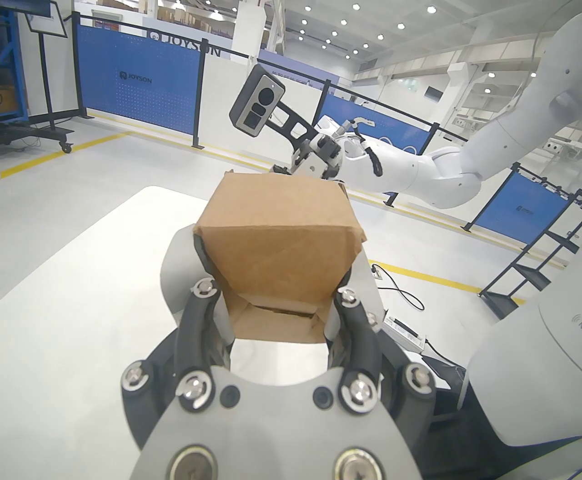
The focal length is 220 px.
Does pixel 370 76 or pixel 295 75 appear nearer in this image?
pixel 295 75

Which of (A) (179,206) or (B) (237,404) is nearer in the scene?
(B) (237,404)

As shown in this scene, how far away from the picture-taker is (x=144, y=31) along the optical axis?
2.177 meters

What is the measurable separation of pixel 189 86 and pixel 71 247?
2.859 metres

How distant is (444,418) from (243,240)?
85.3cm

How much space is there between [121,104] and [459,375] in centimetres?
387.6

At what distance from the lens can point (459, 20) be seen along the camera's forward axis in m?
3.518

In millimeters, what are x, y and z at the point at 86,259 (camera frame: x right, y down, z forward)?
(-329, 27, 359)

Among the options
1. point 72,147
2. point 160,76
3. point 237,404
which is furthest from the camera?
point 160,76

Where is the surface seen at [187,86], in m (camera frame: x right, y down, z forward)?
(-1.059, -1.837, 2.448)

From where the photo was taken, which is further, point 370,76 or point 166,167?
point 370,76

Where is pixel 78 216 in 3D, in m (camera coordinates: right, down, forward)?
(-1.207, -0.165, 1.256)

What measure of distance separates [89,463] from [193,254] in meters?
0.266

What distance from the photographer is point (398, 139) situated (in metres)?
2.622

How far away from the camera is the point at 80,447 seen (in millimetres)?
185

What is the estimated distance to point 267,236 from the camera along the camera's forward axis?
0.094 metres

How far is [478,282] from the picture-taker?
2.007 m

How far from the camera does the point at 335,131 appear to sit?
31.2cm

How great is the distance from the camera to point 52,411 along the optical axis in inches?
7.82

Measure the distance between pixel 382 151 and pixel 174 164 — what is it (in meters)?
2.400

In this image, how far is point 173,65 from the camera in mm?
2327

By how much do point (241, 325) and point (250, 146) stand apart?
9.957 ft

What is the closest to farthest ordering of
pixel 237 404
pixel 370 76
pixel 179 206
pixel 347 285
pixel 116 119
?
1. pixel 237 404
2. pixel 347 285
3. pixel 179 206
4. pixel 116 119
5. pixel 370 76
